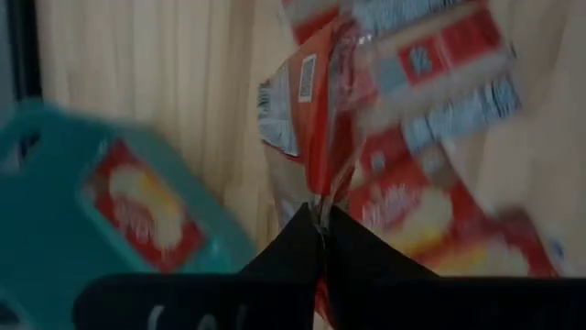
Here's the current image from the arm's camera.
(1) Depth reading at the surface at (x=294, y=107) in m?
Solution: 0.117 meters.
(2) what is distance between the surface at (x=334, y=176) and the surface at (x=294, y=107)
I need it in m.
Solution: 0.036 meters.
(3) Is the surface at (x=483, y=228) more distant from the camera than 0.6 meters?
Solution: No.
(4) Checking: how far is the surface at (x=326, y=167) from my camera right now in m?
Solution: 0.097 meters.
